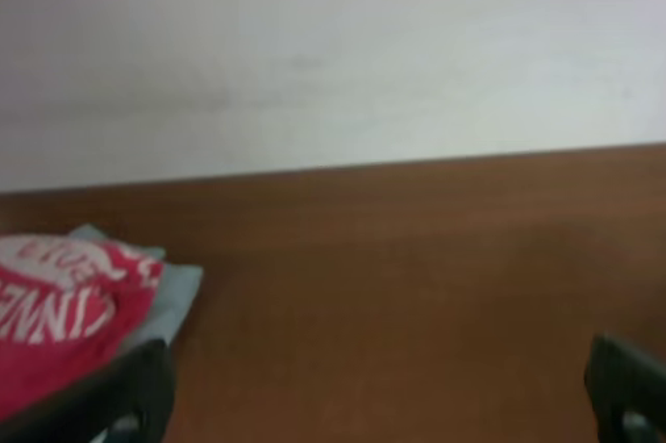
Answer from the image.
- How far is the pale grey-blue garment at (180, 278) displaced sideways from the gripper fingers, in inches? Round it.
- 9 inches left, approximately.
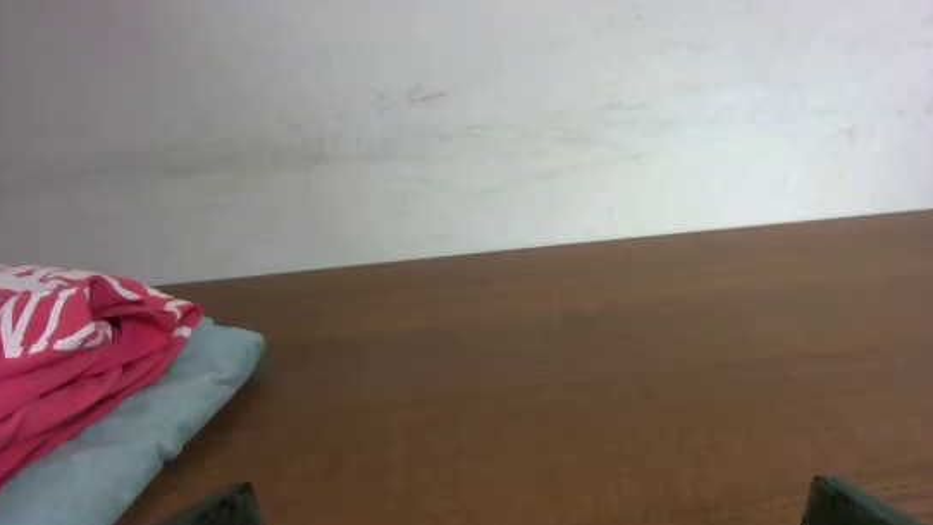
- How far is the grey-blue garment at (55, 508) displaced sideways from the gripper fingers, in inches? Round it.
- 10 inches left, approximately.
